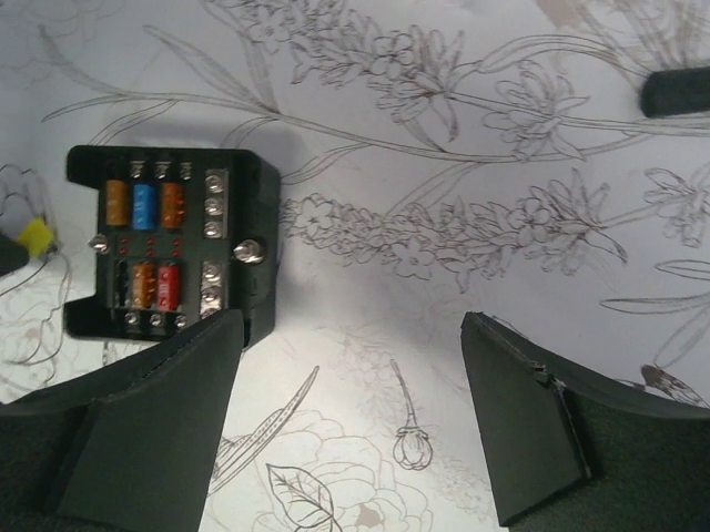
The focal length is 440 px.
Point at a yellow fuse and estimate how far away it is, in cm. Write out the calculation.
Location: (38, 237)
Edges: (26, 248), (47, 226)
Apparent span = √((47 − 26)² + (248 − 226)²) = 30 px
Real span ≈ 1.5 cm
Depth = focal length × real span ÷ apparent span = 440 × 1.5 ÷ 30 = 22.0 cm
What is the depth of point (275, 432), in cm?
21.8
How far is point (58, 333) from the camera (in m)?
0.227
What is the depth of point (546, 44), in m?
0.198
